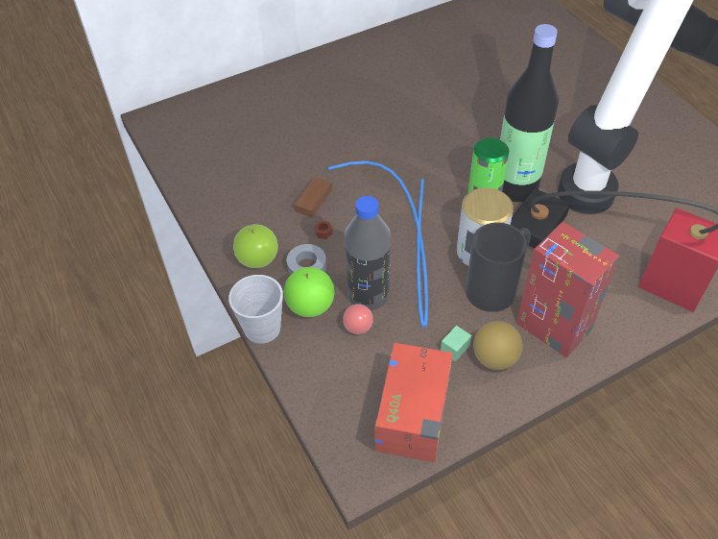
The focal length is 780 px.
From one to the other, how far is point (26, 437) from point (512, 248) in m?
1.40

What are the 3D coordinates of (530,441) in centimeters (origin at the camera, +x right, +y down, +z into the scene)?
(41.9, 42.0, 190.7)

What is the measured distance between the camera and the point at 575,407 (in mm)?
1961

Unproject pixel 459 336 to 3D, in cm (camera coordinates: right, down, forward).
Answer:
(14.0, 9.4, 109.0)

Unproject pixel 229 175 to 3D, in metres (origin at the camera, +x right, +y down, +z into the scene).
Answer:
(-0.220, -0.160, 1.333)

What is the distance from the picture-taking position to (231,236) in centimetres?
124.7

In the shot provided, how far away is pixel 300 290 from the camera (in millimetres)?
1100

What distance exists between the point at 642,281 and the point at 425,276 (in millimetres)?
321

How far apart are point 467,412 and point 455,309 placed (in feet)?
0.55

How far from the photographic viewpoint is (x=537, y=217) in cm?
121.7

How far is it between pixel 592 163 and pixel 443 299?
1.032 feet

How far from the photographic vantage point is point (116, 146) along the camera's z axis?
2.59m

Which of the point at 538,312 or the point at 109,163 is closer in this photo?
the point at 538,312

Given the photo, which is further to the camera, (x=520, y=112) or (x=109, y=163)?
(x=109, y=163)

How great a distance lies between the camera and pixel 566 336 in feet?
3.49

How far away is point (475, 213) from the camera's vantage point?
112.0 centimetres

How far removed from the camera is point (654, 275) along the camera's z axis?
113.2 centimetres

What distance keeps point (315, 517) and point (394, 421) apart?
0.93 m

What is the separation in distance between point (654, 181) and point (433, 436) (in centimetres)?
64.4

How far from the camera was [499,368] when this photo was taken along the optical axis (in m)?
1.06
